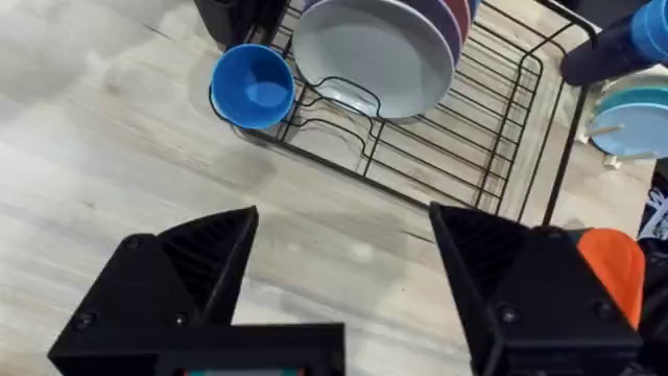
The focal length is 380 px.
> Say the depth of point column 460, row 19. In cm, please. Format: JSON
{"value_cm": 37.3}
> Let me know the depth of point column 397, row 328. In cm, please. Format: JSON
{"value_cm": 48.4}
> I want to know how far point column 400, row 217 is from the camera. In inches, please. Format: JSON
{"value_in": 19.5}
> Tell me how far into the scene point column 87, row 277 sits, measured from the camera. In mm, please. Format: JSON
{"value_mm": 409}
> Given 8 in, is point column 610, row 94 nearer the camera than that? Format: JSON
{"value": false}
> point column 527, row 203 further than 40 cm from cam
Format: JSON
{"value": true}
